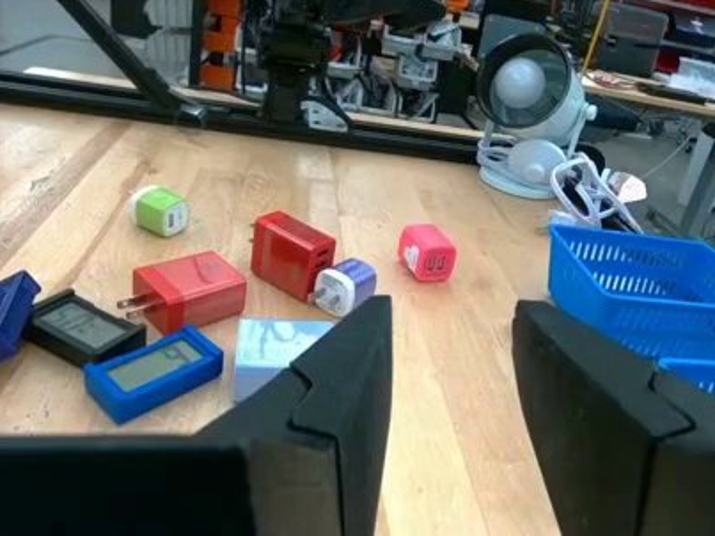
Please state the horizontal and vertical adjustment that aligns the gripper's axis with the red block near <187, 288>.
left by 13.8 centimeters; down by 11.0 centimeters
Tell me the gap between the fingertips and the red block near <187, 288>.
28.1 centimeters
